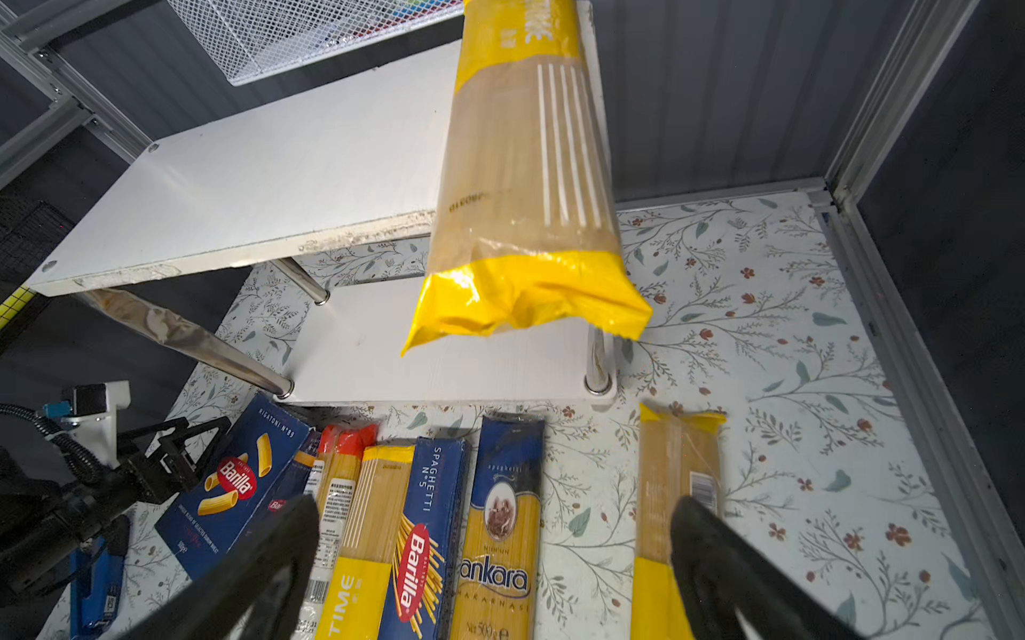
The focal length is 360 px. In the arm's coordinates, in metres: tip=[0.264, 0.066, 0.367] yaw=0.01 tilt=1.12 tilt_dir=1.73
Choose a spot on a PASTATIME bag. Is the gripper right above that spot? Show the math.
PASTATIME bag: at (525, 263)
Spot straight below the gripper: (590, 570)
Gap right in the image ≈ 0.017 m (measured in the arm's xy plane; from this camera angle, the point appears left of the landing spot)
Gap up in the image ≈ 0.070 m
Image right, in the arm's axes = (cos(yaw), sin(yaw)) = (cos(0.01), sin(0.01)) = (1.000, 0.010)
Image up, in the arm's axes = (-sin(yaw), cos(yaw)) = (-0.010, 1.000)
Move = gap right · image right + gap up · image up = 0.017 · (1.000, 0.010) + 0.070 · (-0.010, 1.000) = (0.016, 0.070) m
Target = tip + move = (0.264, 0.066) + (0.016, 0.070) = (0.280, 0.136) m
Length of the move = √(0.016² + 0.070²) = 0.072 m
Lined up (within 0.02 m)? 0.072 ≥ 0.02, so no
